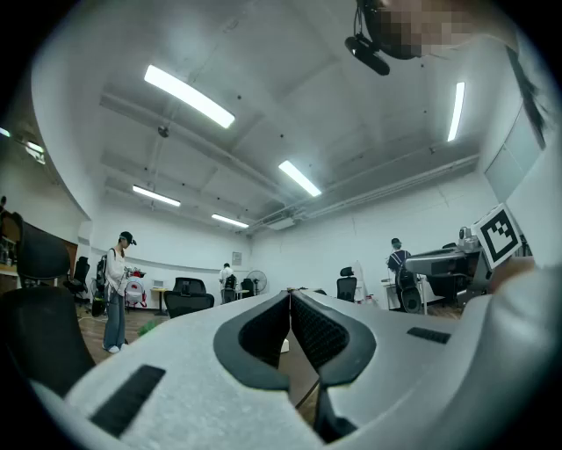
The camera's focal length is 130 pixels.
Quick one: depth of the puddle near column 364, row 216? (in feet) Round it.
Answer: can't see any puddle
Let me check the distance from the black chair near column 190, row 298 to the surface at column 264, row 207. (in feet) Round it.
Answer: 12
